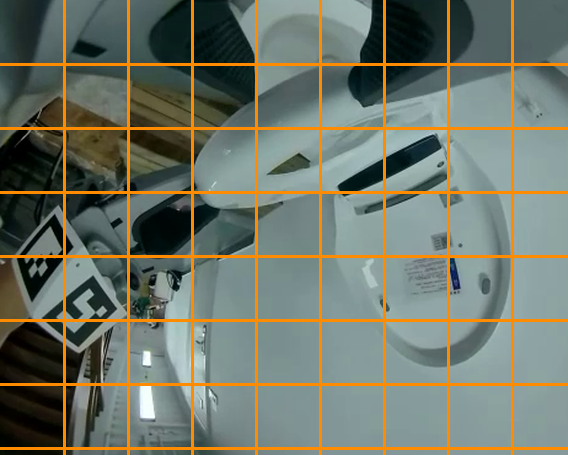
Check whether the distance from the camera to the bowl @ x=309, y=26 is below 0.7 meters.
Yes
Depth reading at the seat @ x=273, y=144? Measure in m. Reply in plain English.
Its depth is about 0.095 meters.
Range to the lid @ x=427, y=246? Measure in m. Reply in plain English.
I'd say 0.398 meters.
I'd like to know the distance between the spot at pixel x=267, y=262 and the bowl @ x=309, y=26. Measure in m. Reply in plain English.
Best guess: 1.199 meters.
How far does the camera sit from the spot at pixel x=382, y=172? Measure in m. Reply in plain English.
0.426 meters from the camera.
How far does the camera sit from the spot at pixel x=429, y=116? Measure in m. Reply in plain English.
Its depth is about 0.296 meters.
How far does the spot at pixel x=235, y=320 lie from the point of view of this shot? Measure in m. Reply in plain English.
Around 1.431 meters.
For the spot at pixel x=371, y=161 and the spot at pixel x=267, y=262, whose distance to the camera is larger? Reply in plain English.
The more distant is the spot at pixel x=267, y=262.
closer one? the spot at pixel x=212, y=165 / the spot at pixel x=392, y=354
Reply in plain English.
Closer: the spot at pixel x=212, y=165
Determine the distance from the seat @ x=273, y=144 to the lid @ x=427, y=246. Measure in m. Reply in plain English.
I get 0.488 meters.
